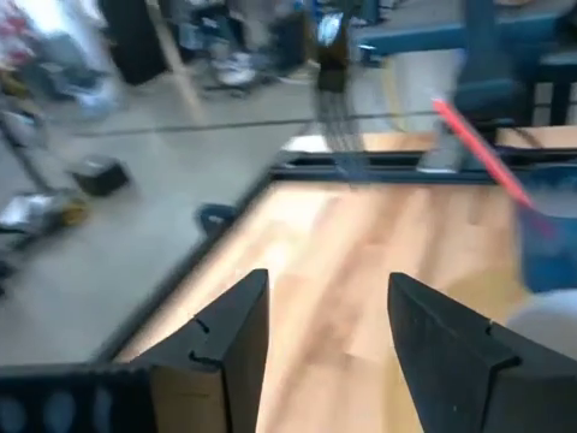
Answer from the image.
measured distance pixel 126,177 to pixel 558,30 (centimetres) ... 303.8
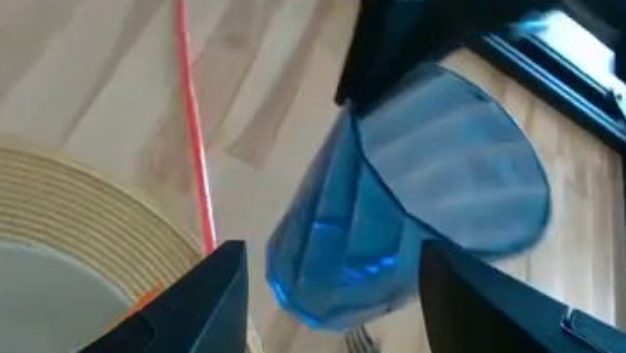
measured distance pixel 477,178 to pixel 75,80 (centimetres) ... 28.7
